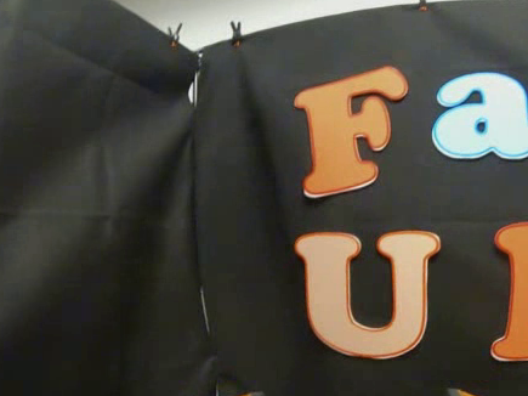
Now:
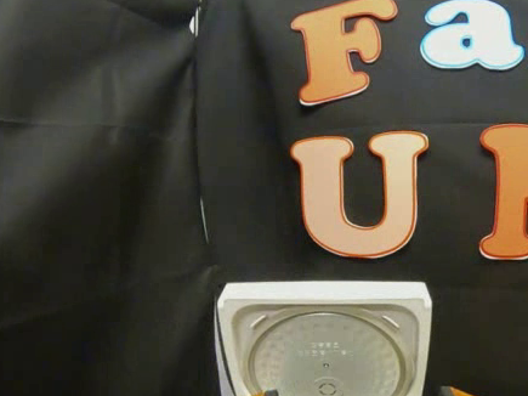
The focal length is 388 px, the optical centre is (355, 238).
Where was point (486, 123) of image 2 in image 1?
[501, 221]
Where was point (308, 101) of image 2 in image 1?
[313, 193]
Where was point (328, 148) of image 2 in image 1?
[334, 246]
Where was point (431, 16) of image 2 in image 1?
[443, 95]
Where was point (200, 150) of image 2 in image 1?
[200, 234]
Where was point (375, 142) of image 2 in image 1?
[384, 242]
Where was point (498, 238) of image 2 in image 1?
[510, 340]
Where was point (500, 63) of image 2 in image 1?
[516, 151]
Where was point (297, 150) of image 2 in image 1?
[302, 245]
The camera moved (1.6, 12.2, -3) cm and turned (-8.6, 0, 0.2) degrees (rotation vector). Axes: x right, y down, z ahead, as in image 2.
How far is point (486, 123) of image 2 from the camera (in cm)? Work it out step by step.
Same point in image 1: (501, 221)
Lens distortion: too large to triangulate
Depth by eye ≈ 77.3 cm
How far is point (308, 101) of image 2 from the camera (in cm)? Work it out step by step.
Same point in image 1: (313, 193)
Lens distortion: too large to triangulate
Depth by eye ≈ 90.0 cm
